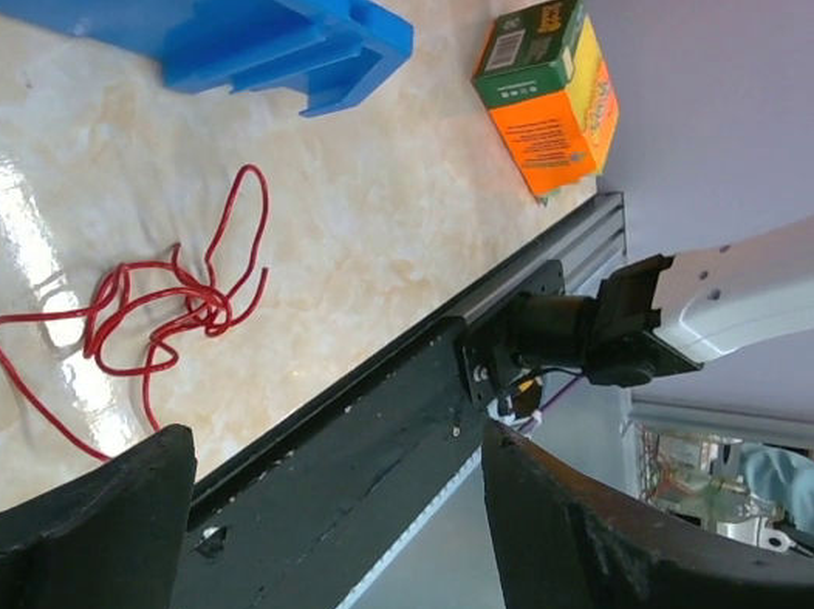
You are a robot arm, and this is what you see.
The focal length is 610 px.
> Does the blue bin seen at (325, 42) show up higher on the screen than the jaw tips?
Yes
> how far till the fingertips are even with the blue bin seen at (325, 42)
5.7 inches
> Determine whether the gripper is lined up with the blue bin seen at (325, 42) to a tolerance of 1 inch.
No
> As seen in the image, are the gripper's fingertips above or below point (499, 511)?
Above
